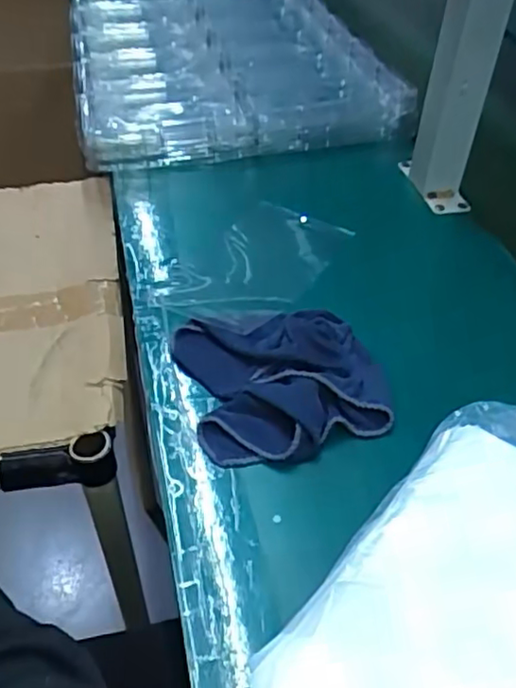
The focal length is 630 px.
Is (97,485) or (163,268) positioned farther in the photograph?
(163,268)

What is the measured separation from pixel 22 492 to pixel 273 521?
20.4 cm

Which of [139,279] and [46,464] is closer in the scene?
[46,464]

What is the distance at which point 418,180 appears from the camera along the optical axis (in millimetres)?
646

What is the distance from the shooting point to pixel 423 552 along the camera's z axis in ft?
1.053

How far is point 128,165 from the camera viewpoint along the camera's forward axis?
2.200ft

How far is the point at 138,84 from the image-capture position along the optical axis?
0.777 meters

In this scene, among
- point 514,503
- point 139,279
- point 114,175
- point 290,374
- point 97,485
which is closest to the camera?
point 514,503

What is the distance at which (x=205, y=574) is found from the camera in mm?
363

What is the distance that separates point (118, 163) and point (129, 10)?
1.271 feet

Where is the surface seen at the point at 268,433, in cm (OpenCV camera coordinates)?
(0.7, 6.0, 42.2)

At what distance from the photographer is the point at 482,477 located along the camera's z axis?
1.143 ft

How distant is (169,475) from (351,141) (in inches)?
18.28

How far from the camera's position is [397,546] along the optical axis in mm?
327

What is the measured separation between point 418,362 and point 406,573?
565mm

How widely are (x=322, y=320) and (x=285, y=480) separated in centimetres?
12.6

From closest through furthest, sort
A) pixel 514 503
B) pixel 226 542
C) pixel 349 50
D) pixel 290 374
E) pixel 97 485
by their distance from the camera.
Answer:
pixel 514 503
pixel 226 542
pixel 290 374
pixel 97 485
pixel 349 50

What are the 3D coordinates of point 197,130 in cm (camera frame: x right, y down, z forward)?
(-6.3, -22.5, 66.6)

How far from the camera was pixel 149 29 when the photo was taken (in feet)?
2.873

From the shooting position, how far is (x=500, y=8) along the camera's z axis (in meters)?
0.512

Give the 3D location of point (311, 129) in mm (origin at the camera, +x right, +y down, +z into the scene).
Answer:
(58, -233, 686)

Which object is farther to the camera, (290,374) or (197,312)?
(197,312)
